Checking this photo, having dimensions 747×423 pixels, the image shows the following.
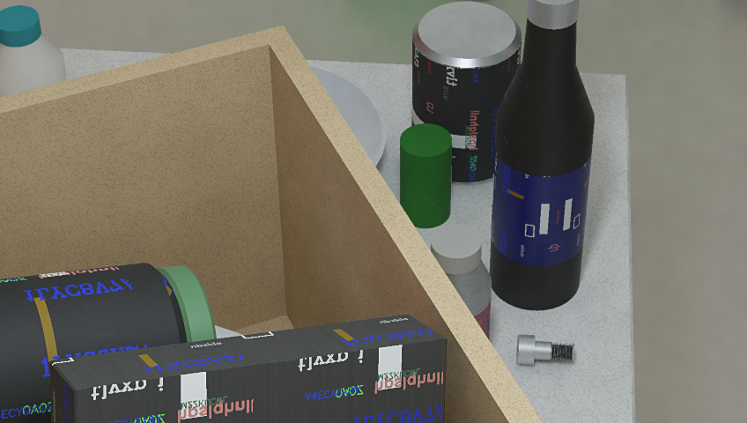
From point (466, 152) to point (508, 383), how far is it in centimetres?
42.8

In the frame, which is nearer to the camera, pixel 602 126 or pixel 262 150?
pixel 262 150

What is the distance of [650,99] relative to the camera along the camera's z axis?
8.094 ft

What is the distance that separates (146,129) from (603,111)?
423mm

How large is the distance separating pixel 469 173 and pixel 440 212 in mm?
45

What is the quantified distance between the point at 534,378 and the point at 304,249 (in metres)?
0.17

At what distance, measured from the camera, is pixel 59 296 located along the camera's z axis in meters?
0.81

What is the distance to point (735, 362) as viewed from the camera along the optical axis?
6.850 feet

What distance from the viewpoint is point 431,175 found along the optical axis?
45.66 inches

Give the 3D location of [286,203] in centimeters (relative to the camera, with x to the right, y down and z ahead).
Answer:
(-5.2, -0.5, 104.5)

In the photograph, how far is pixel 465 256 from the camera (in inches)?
39.88

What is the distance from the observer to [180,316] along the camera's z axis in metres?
0.82

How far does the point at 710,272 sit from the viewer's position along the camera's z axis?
220.3cm

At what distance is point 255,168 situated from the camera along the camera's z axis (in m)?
1.04

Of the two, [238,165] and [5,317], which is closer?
[5,317]

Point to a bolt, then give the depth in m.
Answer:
[541, 350], 1.086 m

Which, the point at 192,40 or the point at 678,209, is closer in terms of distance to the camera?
the point at 678,209

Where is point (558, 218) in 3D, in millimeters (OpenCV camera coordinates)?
(114, 4, 1078)

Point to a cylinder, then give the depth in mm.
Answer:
(425, 174), 1159 mm
